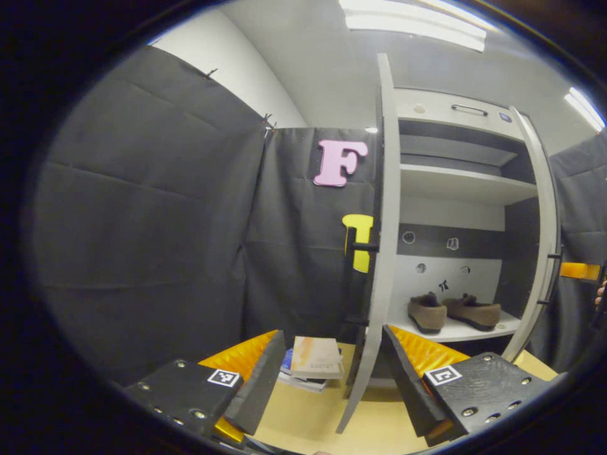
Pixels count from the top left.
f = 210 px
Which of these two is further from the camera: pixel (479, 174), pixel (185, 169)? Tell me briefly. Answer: For pixel (479, 174) versus pixel (185, 169), the deeper object is pixel (185, 169).
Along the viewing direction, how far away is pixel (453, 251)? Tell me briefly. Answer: In camera coordinates, pixel (453, 251) has a depth of 57.5 cm.
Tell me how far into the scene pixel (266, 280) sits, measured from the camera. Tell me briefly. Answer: The z-distance from the camera to pixel (266, 280) is 106.9 cm.
